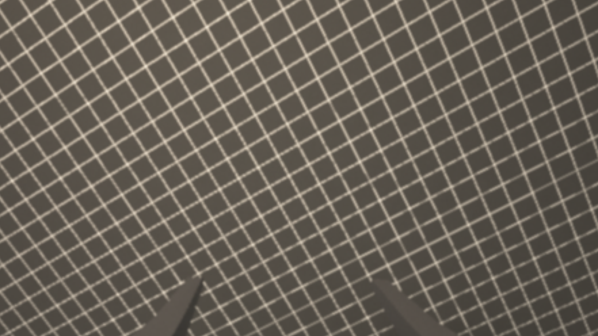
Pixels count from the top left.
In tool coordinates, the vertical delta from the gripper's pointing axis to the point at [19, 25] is 11.4 centimeters up.
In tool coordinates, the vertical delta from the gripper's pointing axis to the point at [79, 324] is 4.8 centimeters down.
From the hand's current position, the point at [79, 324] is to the left.
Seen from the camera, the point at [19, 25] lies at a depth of 17.3 centimeters.
